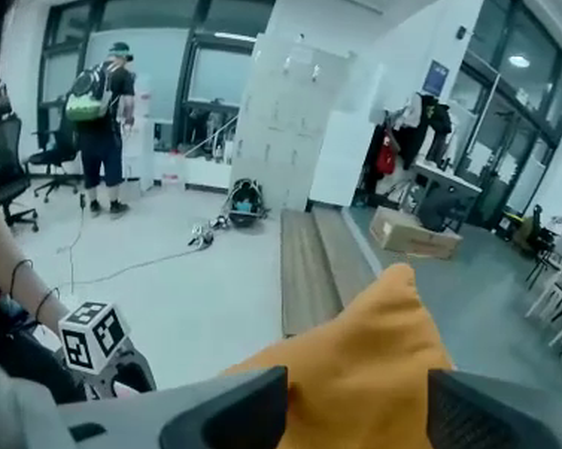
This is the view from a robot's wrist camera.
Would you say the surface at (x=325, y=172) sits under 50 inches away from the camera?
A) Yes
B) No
B)
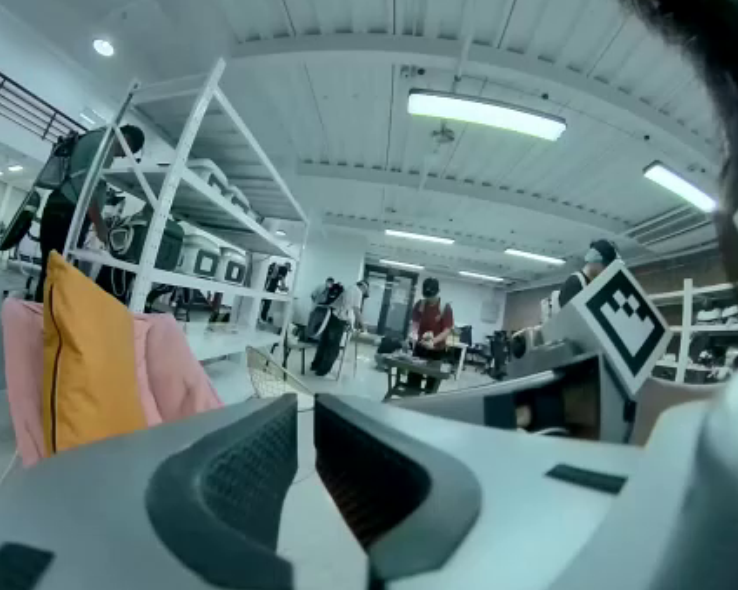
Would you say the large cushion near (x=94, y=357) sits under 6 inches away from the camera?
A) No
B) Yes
A)
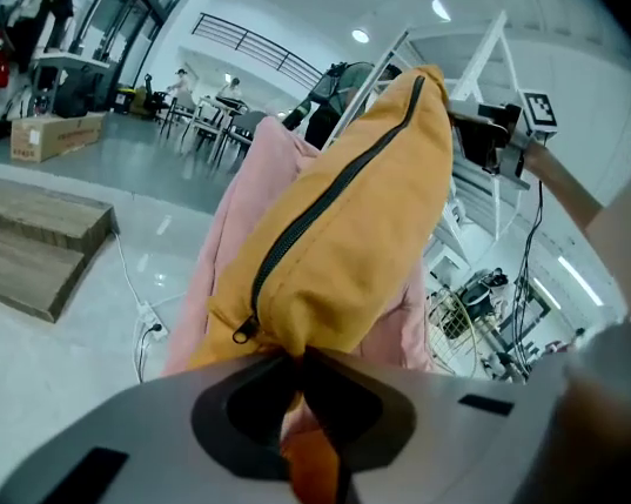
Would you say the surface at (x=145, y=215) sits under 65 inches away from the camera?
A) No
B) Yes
B)
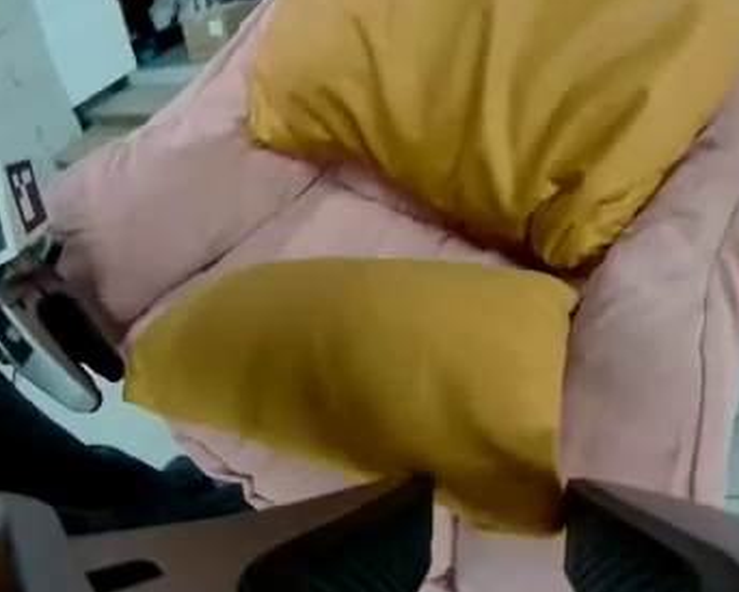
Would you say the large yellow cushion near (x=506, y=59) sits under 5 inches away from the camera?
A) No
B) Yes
A)
